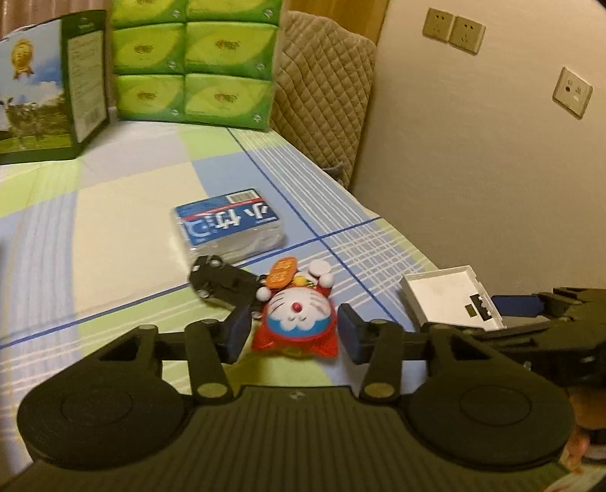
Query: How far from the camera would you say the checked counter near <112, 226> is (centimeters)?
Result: 22.4 cm.
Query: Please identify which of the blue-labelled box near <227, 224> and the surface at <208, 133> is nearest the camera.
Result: The blue-labelled box near <227, 224>.
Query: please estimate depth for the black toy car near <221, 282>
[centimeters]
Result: 18.7 cm.
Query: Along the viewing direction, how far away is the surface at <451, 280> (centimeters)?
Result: 23.0 cm.
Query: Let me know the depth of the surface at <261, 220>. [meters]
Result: 0.226 m.
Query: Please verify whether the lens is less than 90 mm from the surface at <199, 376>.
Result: Yes.
